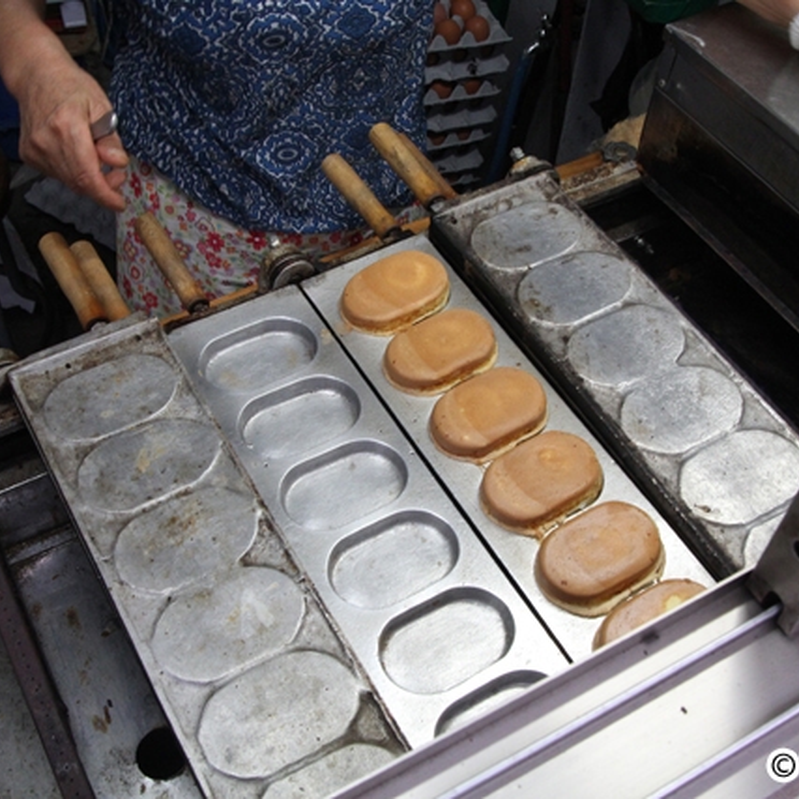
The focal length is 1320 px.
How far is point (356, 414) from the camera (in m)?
1.18
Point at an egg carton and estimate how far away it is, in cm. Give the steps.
Pixel: (468, 66)
Edge pixels: (427, 73), (508, 60)
Span in the image = √((508 − 427)² + (73 − 60)²) = 82 px
Actual span ≈ 13.5 cm
Depth = focal length × actual span ÷ span in the image = 1320 × 13.5 ÷ 82 = 217.3 cm
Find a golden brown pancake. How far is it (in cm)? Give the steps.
Pixel: (599, 558)
Edge pixels: (541, 588), (657, 528)
Span in the image = √((657 − 541)² + (588 − 528)²) = 131 px
Actual span ≈ 10.3 cm
Depth = focal length × actual span ÷ span in the image = 1320 × 10.3 ÷ 131 = 103.8 cm
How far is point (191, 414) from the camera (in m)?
1.13
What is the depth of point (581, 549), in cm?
105.1
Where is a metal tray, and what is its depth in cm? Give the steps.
Pixel: (363, 515)
Edge pixels: (225, 313), (491, 698)
Span in the image = √((491 − 225)² + (698 − 313)²) = 468 px
Actual span ≈ 39.1 cm
Depth = focal length × actual span ÷ span in the image = 1320 × 39.1 ÷ 468 = 110.3 cm
